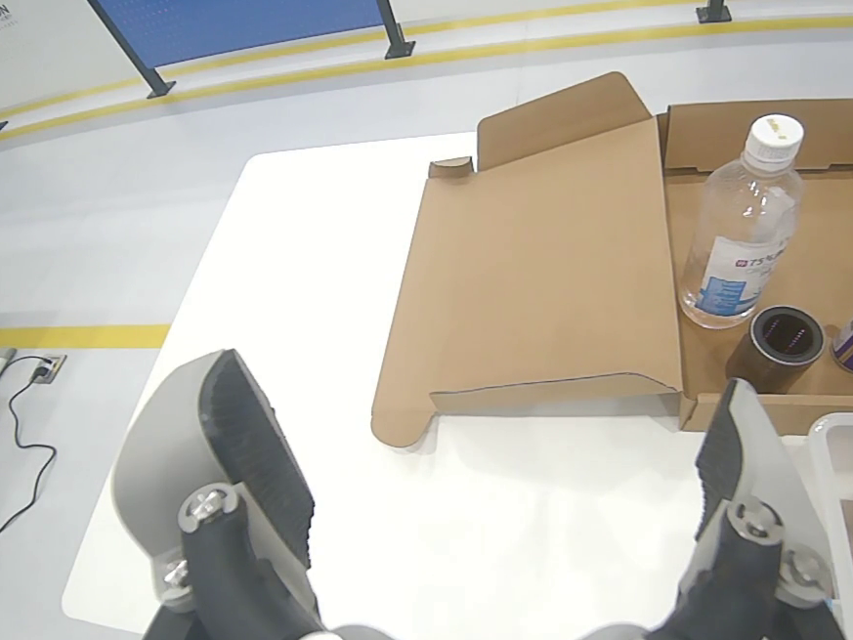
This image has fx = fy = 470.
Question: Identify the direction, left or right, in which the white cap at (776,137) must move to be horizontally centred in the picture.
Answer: Left.

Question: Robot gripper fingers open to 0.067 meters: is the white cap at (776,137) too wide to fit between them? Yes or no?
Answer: No.

